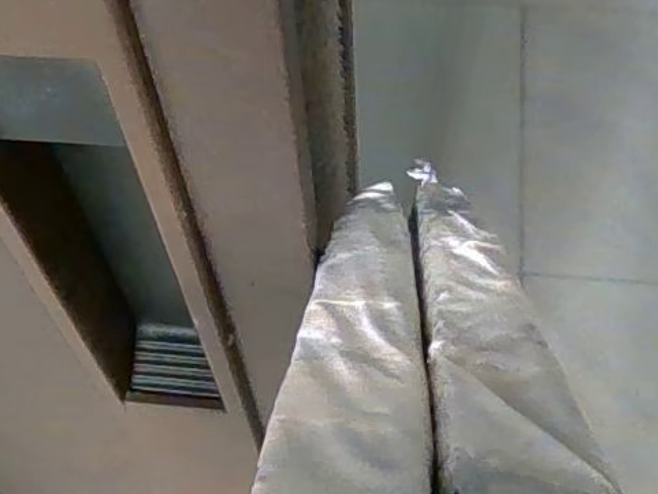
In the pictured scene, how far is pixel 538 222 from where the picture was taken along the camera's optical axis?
4.324 feet

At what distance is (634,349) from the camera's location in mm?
1209

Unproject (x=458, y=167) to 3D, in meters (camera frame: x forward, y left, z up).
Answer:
(1.365, -0.198, 0.121)

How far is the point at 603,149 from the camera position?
1382 millimetres

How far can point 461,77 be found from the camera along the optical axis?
1.46 metres

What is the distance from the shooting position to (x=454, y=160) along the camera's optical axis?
54.15 inches

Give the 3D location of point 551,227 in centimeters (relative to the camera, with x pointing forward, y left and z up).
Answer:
(131.4, -32.9, 2.8)

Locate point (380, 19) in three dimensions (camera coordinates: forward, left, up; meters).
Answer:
(1.537, -0.089, 0.391)

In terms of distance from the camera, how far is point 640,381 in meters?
1.19

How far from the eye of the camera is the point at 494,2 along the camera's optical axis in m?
1.55

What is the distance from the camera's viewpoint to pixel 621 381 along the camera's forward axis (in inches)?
46.74

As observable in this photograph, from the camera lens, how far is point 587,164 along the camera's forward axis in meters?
1.37
